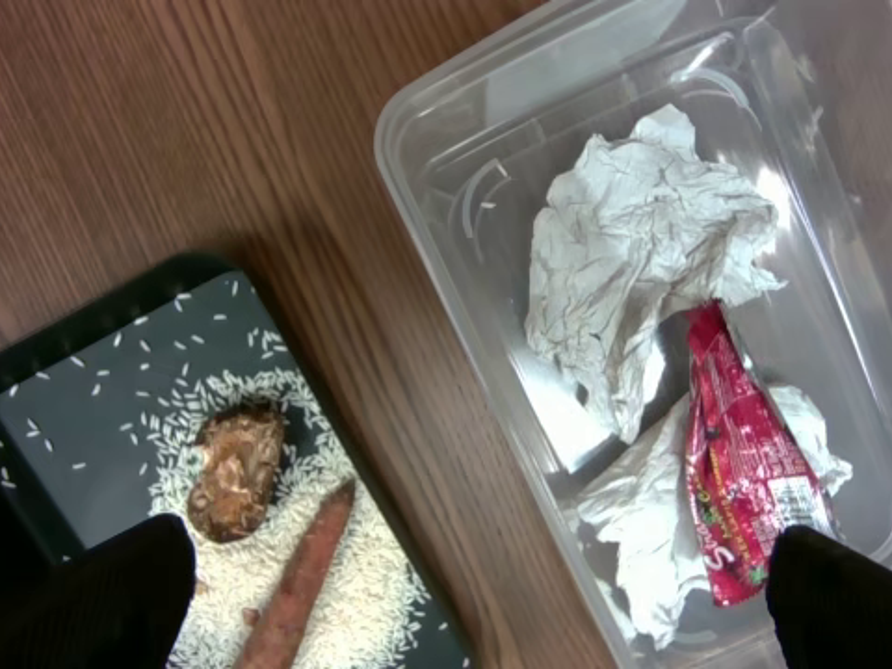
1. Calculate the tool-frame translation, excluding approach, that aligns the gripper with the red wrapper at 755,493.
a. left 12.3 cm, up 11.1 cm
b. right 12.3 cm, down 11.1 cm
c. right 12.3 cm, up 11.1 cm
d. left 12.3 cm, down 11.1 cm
b
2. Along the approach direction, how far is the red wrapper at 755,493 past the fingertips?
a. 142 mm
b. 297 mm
a
